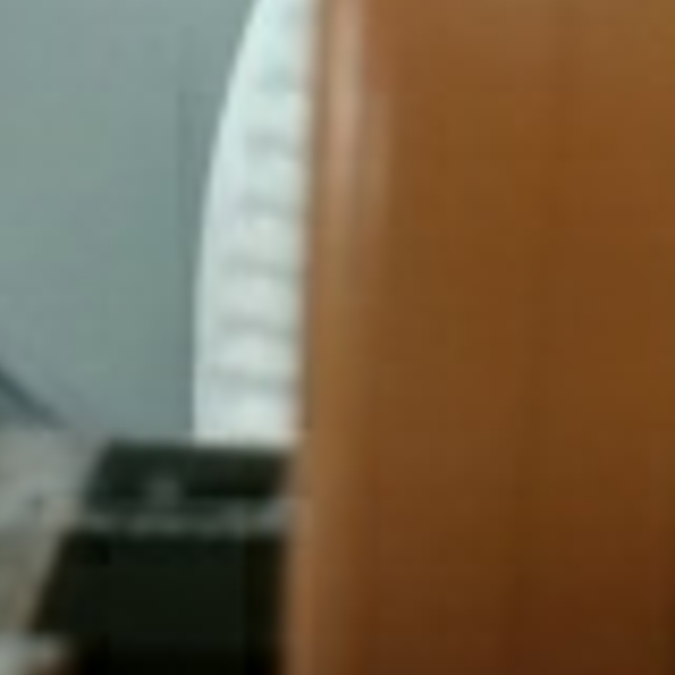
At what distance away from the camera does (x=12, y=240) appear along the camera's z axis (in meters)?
0.25

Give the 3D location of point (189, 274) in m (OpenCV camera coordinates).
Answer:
(-0.025, -0.011, 0.221)

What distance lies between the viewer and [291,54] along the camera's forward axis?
17.1cm

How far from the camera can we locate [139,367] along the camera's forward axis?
0.23 metres

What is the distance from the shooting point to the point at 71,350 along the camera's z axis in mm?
243

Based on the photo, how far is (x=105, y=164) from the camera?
22.9cm

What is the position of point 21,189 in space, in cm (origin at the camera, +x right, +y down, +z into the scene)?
(-5.9, -2.8, 24.4)

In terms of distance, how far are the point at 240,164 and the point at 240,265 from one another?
0.01 metres

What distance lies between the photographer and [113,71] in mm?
224

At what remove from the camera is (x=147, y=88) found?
0.723 feet

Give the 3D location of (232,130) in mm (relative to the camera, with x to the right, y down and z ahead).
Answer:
(-15, -29, 178)

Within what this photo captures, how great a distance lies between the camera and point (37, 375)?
25.0cm

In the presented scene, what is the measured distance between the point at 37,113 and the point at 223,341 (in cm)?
7.5

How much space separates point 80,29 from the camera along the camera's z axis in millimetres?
227

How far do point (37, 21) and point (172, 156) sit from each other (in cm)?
3.8
